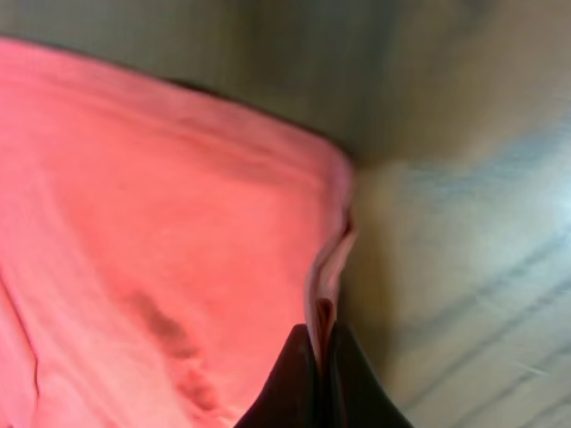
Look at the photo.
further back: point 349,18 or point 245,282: Point 245,282.
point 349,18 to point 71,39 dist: 0.119 metres.
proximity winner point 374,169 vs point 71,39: Point 374,169.
